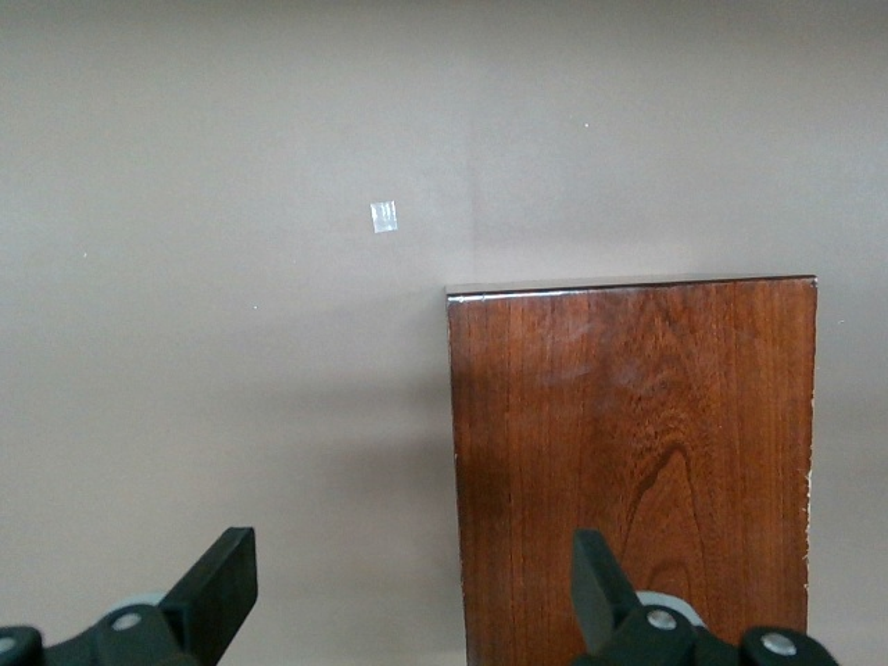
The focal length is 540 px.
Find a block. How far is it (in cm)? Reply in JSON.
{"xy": [636, 412], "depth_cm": 37.4}
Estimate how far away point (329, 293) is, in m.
0.565
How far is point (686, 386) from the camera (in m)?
0.373
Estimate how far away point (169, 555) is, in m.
0.594
